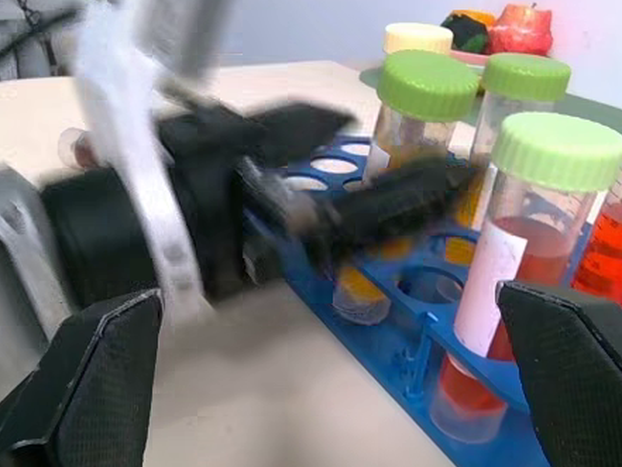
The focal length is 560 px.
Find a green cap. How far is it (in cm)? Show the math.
Pixel: (567, 154)
Edges: (499, 136), (619, 167)
Size in pixels = √((619 - 499)² + (167 - 136)²) = 124 px
Real size ≈ 3.4 cm
Distance from the camera = focal length × real size / size in pixels = 560 × 3.4 / 124 = 15.4 cm
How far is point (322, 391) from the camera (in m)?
0.229
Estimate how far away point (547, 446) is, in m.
0.086
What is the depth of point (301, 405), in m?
0.221
